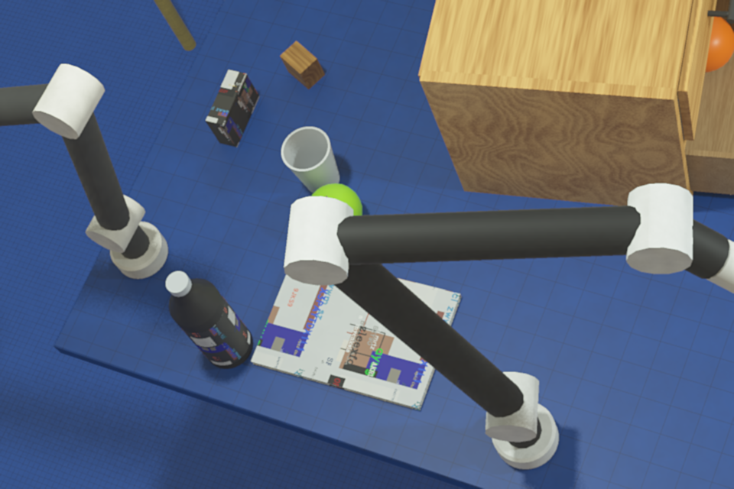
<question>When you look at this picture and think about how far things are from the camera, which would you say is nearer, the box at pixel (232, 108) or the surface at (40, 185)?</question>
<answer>The box at pixel (232, 108), by the look of it.</answer>
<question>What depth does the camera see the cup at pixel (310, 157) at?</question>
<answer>The cup at pixel (310, 157) sits about 2.39 meters away.</answer>
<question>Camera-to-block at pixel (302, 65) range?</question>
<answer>That's 2.44 meters.</answer>
